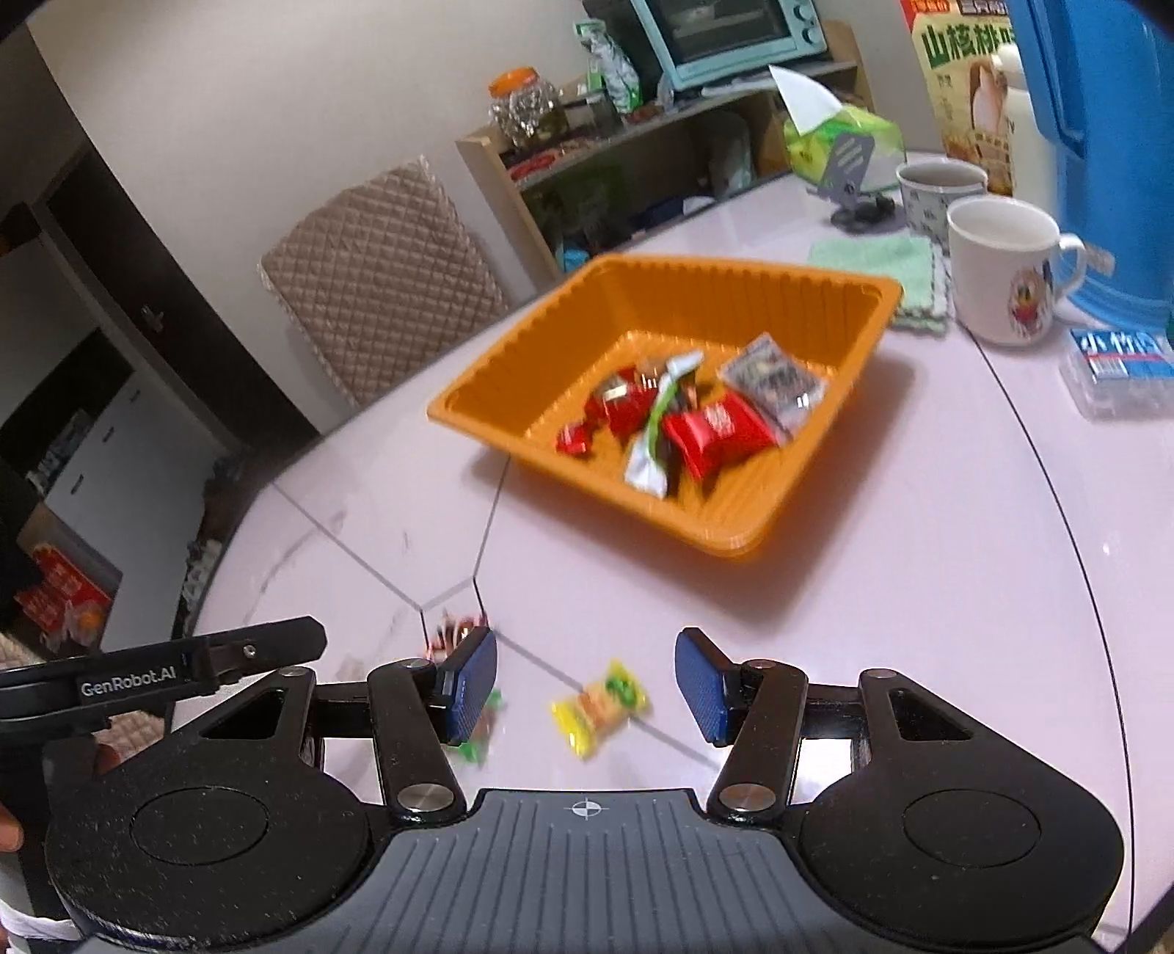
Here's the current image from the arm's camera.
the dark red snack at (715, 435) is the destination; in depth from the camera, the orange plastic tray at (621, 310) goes closer
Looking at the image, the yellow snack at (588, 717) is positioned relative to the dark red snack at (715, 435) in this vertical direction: down.
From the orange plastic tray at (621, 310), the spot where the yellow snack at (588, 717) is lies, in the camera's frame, 3.0 centimeters to the left, 27.5 centimeters down and 20.6 centimeters back.
